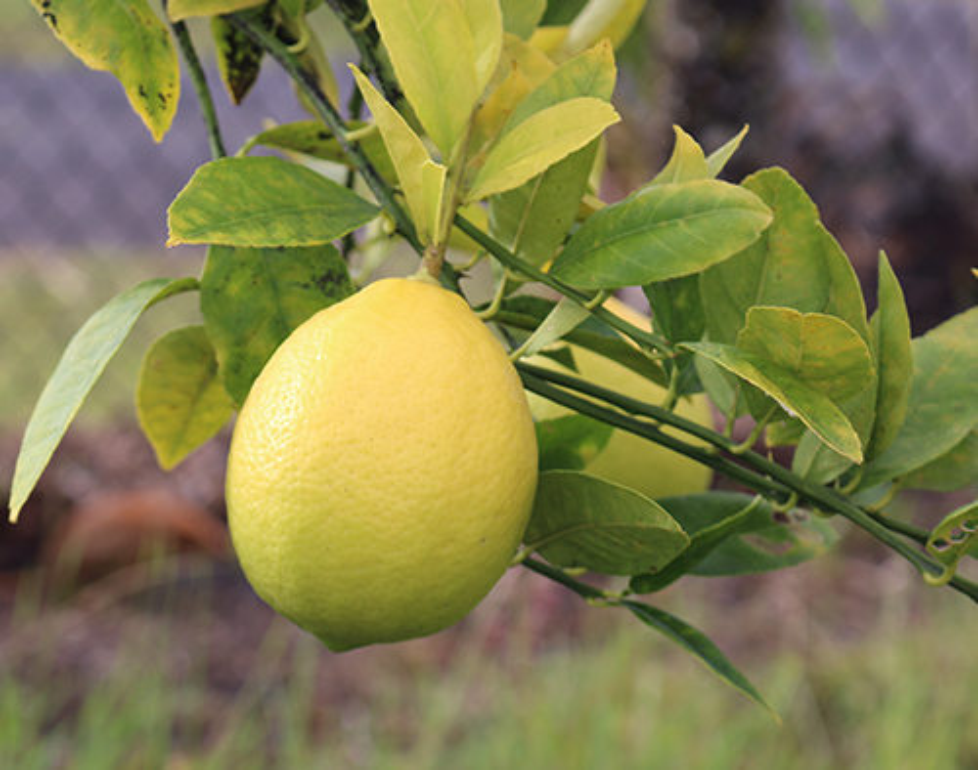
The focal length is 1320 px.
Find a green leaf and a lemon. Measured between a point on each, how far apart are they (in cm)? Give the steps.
Green leaf: at (81, 378), depth ≈ 32.1 cm
Lemon: at (380, 466), depth ≈ 30.1 cm
Difference across the image ≈ 7.7 cm
Depth difference = 32.1 − 30.1 = 2.0 cm
Distance = √(difference across the image² + depth difference²) = √(7.7² + 2.0²) = 8.0 cm
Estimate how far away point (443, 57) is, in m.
0.312
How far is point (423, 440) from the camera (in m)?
0.304
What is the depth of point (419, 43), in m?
0.309
